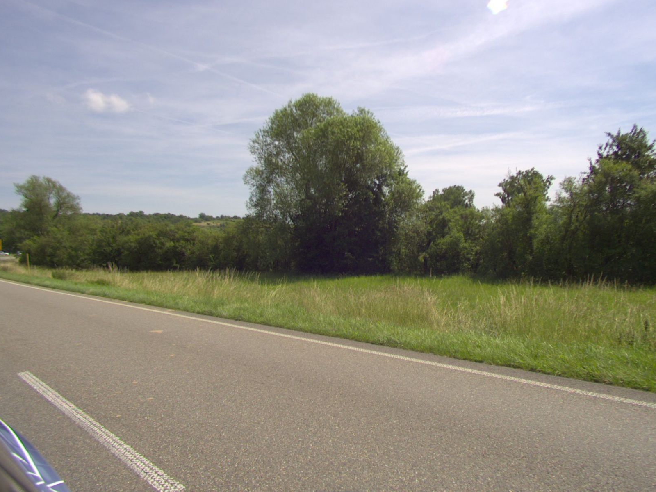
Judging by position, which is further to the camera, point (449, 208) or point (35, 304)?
point (449, 208)

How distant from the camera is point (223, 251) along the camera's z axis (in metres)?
47.2

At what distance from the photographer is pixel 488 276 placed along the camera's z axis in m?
27.7

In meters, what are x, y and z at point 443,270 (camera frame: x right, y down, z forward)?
(8.57, 1.76, 29.92)

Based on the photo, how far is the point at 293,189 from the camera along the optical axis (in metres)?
37.9

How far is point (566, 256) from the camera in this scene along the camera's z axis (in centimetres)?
2364

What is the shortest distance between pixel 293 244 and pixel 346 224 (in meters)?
7.10

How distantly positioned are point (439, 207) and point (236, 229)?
76.4 feet

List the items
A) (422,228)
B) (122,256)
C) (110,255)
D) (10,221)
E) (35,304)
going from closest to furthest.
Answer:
1. (35,304)
2. (422,228)
3. (122,256)
4. (110,255)
5. (10,221)

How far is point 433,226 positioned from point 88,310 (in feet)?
79.6

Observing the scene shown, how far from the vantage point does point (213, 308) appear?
10775 millimetres

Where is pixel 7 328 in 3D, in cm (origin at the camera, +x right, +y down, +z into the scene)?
(-677, 170, 900)

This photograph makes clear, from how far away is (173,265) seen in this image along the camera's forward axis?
161 feet

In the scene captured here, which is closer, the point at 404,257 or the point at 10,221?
the point at 404,257

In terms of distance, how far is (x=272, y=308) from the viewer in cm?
1172

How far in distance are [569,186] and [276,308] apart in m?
20.5

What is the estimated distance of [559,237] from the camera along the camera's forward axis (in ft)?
77.6

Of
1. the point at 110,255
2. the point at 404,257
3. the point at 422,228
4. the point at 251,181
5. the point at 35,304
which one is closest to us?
the point at 35,304

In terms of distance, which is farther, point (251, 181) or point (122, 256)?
point (122, 256)

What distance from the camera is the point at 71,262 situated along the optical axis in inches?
2338

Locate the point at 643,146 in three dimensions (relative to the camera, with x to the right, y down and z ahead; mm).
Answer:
(19191, -5878, 23971)

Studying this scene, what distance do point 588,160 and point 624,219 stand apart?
19.0 ft

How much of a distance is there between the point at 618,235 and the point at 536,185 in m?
5.50
